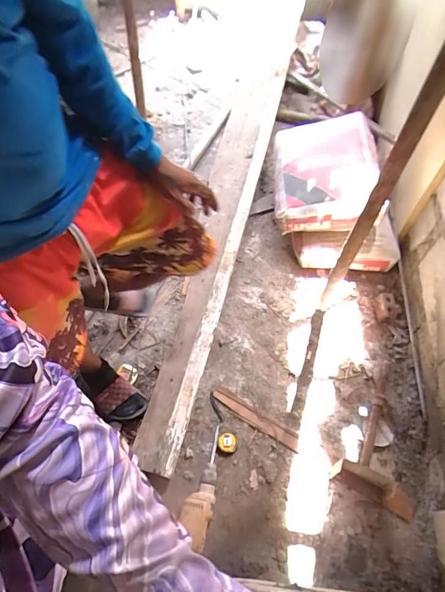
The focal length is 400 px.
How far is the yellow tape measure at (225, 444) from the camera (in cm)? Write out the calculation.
Edge pixels: (227, 432), (227, 454)
Physical size ≈ 6.7 cm
Size in the image = 454 - 432 = 22 px
Distance = focal length * physical size / size in the image = 400 * 6.7 / 22 = 121.8 cm
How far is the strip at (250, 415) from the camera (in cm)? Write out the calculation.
Edge pixels: (212, 391), (298, 445)
Physical size ≈ 32.4 cm
Size in the image = sqrt((298 - 212)^2 + (445 - 391)^2) = 102 px
Distance = focal length * physical size / size in the image = 400 * 32.4 / 102 = 127.1 cm
